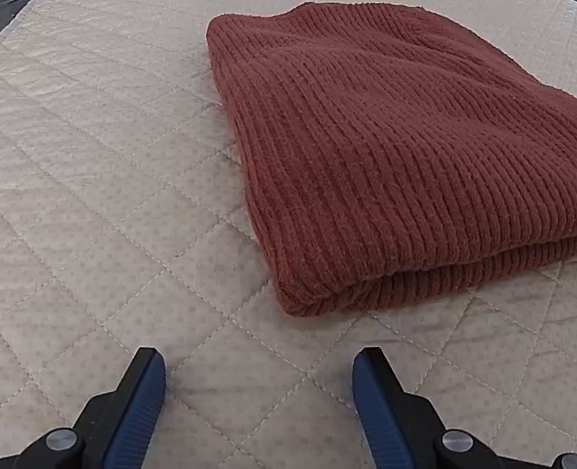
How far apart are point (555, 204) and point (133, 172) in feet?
0.569

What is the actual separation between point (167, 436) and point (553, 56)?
0.414 meters

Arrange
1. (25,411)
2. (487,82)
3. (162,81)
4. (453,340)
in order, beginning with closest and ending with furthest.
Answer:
(25,411) → (453,340) → (487,82) → (162,81)

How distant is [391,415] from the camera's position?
0.281 ft

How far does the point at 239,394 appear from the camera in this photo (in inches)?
4.69

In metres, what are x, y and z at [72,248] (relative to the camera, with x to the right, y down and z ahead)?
(-0.084, 0.005, 0.151)

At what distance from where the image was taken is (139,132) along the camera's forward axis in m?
0.199

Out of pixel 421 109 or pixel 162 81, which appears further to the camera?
pixel 162 81

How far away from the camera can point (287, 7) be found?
0.322 meters

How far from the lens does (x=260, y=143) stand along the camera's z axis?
0.486 feet

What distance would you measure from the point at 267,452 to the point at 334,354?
0.037m

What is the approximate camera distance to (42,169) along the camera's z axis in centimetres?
18.1

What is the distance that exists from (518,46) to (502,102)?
0.215 meters

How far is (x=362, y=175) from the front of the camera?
0.437ft

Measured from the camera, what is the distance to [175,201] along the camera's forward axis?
16.9 centimetres

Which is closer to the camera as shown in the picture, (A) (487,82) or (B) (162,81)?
(A) (487,82)

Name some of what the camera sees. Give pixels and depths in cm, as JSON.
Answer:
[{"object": "rust ribbed-knit sweater", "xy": [400, 143], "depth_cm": 13.8}, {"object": "counter", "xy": [41, 213], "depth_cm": 16.1}]

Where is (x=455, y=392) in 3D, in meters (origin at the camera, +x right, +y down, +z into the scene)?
(0.054, 0.050, 0.122)
